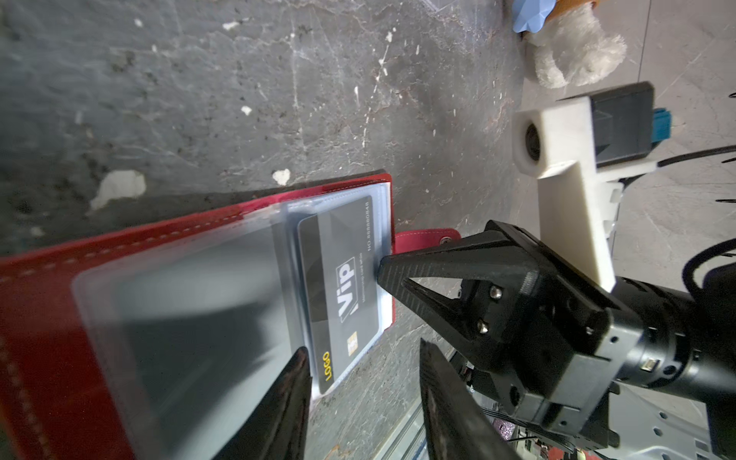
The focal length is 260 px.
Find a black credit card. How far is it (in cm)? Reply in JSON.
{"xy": [335, 234], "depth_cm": 12.6}
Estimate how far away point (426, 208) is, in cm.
23.0
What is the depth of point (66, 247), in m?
0.064
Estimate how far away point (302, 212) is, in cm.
11.0
